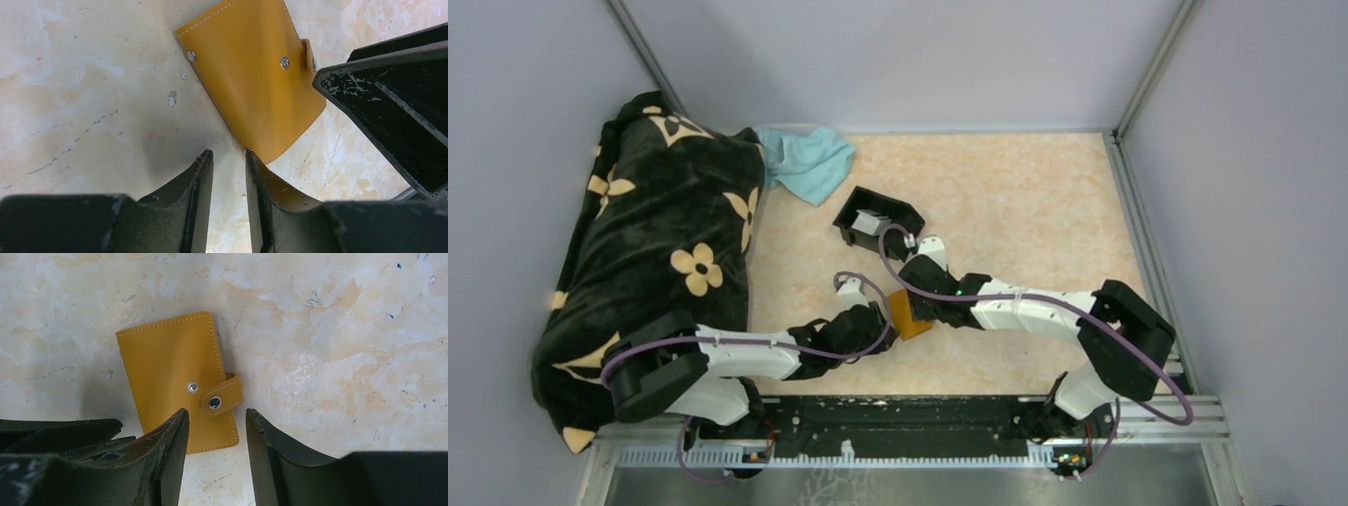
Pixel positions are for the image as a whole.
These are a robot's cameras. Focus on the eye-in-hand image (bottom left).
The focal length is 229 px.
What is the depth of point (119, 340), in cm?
17.6
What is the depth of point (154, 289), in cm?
17.5
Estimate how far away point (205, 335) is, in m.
0.17
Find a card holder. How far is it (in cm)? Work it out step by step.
Pixel: (175, 371)
Edge pixels: (168, 319), (203, 451)
Apparent size = sqrt((203 - 168)^2 + (451 - 319)^2) = 137 px
Actual size: about 10.6 cm
Distance = focal length * actual size / apparent size = 229 * 10.6 / 137 = 17.7 cm
